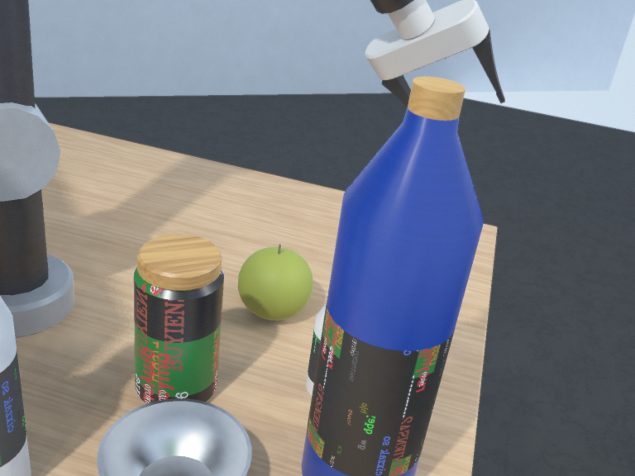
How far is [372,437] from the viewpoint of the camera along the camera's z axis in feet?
1.492

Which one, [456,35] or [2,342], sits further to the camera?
[456,35]

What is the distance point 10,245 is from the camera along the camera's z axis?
1.948 ft

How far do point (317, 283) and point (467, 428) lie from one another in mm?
247

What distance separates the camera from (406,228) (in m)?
0.382

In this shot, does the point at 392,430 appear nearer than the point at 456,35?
Yes

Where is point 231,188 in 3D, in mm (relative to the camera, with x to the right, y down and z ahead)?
(-120, -70, 951)

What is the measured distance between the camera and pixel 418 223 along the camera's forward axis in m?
0.381

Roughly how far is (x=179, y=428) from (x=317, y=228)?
0.403 meters

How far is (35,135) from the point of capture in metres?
0.547

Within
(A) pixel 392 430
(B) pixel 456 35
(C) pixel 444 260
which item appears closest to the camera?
(C) pixel 444 260

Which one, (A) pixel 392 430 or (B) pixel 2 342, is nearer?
(B) pixel 2 342

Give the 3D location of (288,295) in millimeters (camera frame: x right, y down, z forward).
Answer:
(-28, 56, 654)

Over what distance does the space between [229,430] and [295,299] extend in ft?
0.576

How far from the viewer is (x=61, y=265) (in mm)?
669

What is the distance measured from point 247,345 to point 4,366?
26.6 cm

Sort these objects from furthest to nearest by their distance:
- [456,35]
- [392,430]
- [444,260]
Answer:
[456,35] > [392,430] > [444,260]

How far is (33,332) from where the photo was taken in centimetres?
62.1

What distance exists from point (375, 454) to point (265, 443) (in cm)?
11.7

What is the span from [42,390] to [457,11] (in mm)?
572

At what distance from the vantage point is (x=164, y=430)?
0.520 m

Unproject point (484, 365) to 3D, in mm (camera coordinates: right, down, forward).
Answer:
(544, 415, 2190)

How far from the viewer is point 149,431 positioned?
1.688 ft
